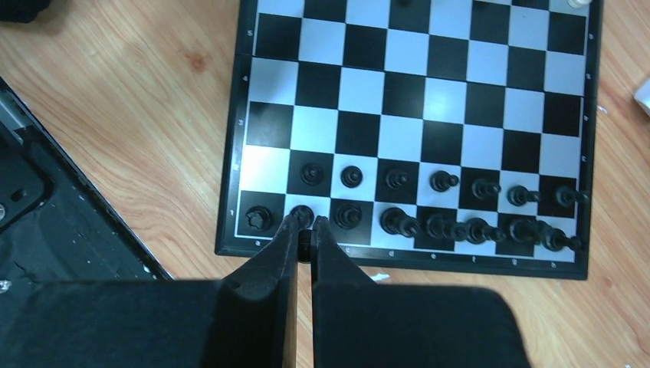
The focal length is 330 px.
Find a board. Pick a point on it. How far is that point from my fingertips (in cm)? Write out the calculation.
Where the fingertips would meet: at (308, 225), depth ≈ 14.9 cm
Board: at (423, 87), depth ≈ 24.1 cm
Forward = object depth - fingertip depth = 24.1 - 14.9 = 9.2 cm
Right of the fingertips ≈ 8.0 cm
Down from the fingertips ≈ -8.9 cm
Total distance = √(forward² + right² + down²) = √(9.2² + 8.0² + (-8.9)²) = 15.1 cm
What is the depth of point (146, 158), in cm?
23.9
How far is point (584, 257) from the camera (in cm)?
24.9
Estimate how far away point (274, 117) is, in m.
0.232
